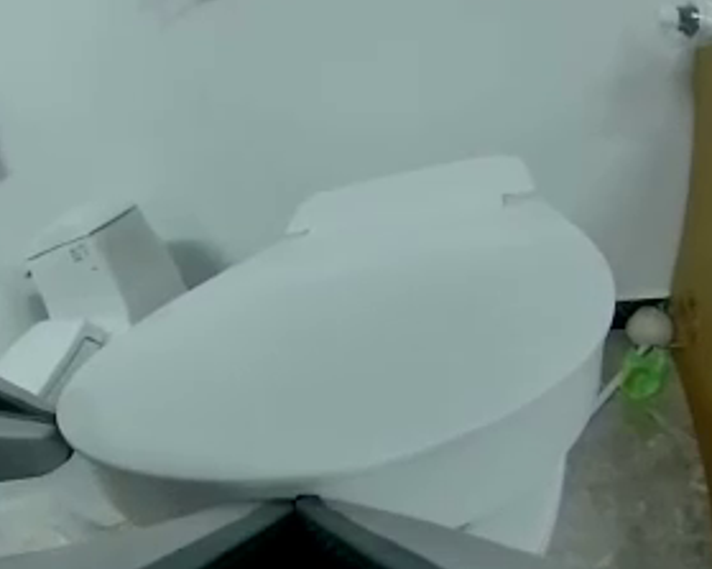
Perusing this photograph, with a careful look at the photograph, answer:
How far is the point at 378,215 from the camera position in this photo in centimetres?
59.0

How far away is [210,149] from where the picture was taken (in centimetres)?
87.1

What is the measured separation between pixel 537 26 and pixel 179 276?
945 millimetres

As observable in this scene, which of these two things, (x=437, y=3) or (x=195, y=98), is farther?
(x=195, y=98)

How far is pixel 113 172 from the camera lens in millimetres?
974

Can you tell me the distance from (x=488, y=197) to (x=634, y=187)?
0.415 m

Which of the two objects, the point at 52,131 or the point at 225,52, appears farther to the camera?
the point at 52,131

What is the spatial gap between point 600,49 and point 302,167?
63.0 centimetres

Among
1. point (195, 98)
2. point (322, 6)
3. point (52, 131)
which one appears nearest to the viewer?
point (322, 6)

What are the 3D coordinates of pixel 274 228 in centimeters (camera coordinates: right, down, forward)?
(-20.8, -14.6, 97.5)

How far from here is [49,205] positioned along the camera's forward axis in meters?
1.118

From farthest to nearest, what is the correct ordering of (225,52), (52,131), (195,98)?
(52,131) → (195,98) → (225,52)

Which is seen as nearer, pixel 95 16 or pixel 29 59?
pixel 95 16

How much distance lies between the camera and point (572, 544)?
0.547 m

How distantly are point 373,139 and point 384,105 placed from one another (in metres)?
0.072

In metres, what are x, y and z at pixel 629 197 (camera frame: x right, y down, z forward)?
(0.559, -0.181, 0.720)

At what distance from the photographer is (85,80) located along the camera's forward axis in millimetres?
803

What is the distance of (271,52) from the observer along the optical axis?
2.320 ft

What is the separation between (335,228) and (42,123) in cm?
104.3

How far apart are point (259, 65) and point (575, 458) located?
100.1 centimetres

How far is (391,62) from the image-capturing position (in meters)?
0.681

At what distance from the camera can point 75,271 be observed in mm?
787

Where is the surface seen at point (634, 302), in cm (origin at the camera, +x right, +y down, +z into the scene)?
(67.0, 3.4, 84.8)
